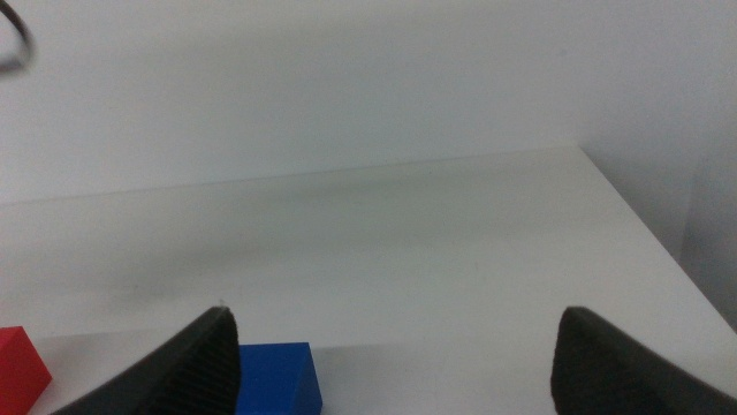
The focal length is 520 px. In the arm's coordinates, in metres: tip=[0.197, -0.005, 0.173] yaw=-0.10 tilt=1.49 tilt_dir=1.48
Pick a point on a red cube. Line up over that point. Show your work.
Red cube: pixel (24, 372)
Going straight down, the gripper lands: below the picture
Error right in the picture ≈ -0.261 m
Error up in the picture ≈ 0.178 m
Picture right, in the arm's axes = (cos(yaw), sin(yaw)) = (cos(-0.10), sin(-0.10)) = (0.995, -0.100)
Picture up, in the arm's axes = (-sin(yaw), cos(yaw)) = (0.100, 0.995)
Move = error right * picture right + error up * picture up = -0.261 * (0.995, -0.100) + 0.178 * (0.100, 0.995) = (-0.242, 0.203) m
Goal = tip + move = (0.197, -0.005) + (-0.242, 0.203) = (-0.045, 0.198) m
Length of the move = sqrt((-0.242)^2 + 0.203^2) = 0.316 m
Lined up already (within 0.02 m)? 0.316 >= 0.02, so no
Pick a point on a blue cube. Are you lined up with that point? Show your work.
Blue cube: pixel (280, 390)
Going straight down, the gripper lands: below the picture
Error right in the picture ≈ -0.068 m
Error up in the picture ≈ 0.114 m
Picture right, in the arm's axes = (cos(yaw), sin(yaw)) = (cos(-0.10), sin(-0.10)) = (0.995, -0.100)
Picture up, in the arm's axes = (-sin(yaw), cos(yaw)) = (0.100, 0.995)
Move = error right * picture right + error up * picture up = -0.068 * (0.995, -0.100) + 0.114 * (0.100, 0.995) = (-0.056, 0.120) m
Goal = tip + move = (0.197, -0.005) + (-0.056, 0.120) = (0.141, 0.115) m
Length of the move = sqrt((-0.056)^2 + 0.120^2) = 0.132 m
Lined up (within 0.02 m)? 0.132 >= 0.02, so no
